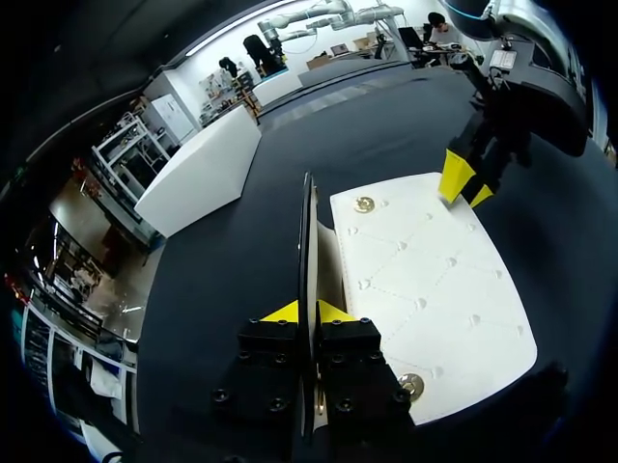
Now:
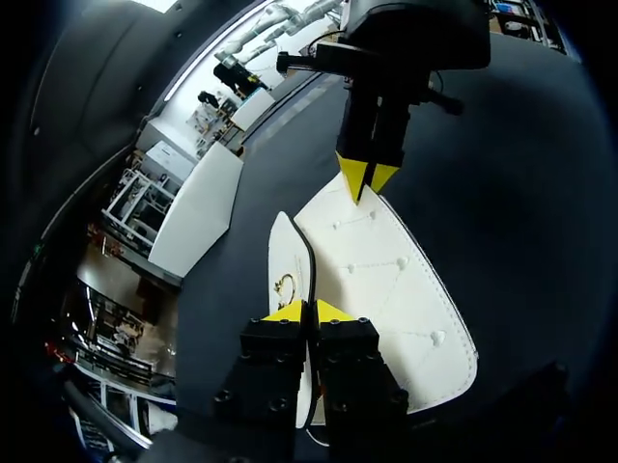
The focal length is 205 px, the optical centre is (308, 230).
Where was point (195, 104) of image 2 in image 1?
[214, 68]
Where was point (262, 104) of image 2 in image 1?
[287, 86]
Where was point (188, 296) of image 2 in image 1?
[172, 259]
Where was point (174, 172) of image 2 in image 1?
[172, 128]
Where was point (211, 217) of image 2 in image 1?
[224, 180]
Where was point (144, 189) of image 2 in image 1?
[139, 137]
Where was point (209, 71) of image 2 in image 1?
[239, 39]
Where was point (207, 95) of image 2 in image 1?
[228, 62]
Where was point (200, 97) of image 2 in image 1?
[221, 62]
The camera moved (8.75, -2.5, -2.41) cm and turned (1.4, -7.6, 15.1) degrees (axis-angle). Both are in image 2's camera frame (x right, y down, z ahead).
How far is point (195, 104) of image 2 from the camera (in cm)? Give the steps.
Same point in image 1: (214, 68)
Lens distortion: too large to triangulate
Depth by eye ≈ 371.0 cm
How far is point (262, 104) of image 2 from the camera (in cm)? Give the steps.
Same point in image 1: (287, 86)
Lens distortion: too large to triangulate
Depth by eye ≈ 124.9 cm
